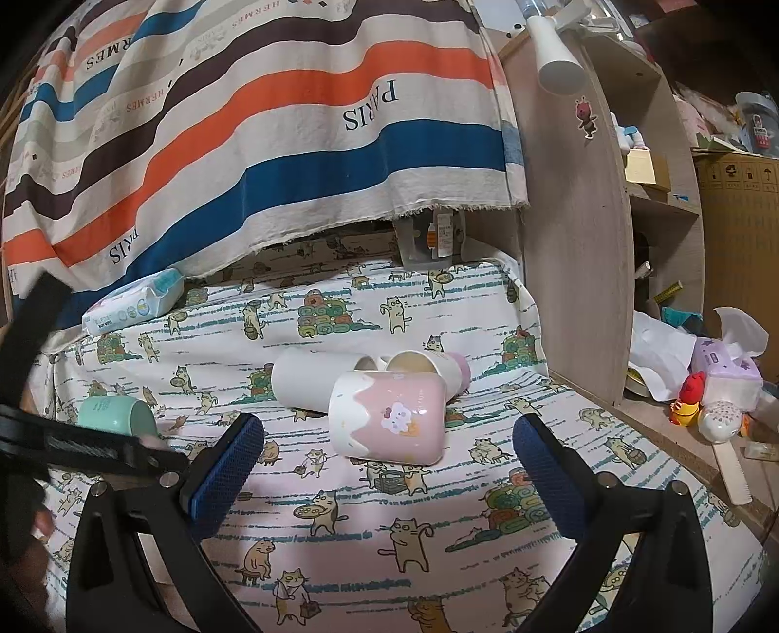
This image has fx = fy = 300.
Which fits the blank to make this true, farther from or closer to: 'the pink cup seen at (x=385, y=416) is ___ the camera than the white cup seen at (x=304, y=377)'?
closer to

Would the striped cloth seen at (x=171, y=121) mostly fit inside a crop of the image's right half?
no

